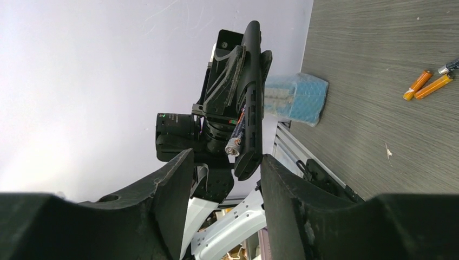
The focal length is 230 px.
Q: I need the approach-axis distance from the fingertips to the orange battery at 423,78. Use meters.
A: 0.157 m from the fingertips.
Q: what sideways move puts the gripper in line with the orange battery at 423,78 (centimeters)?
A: Maybe 24.7 cm to the right.
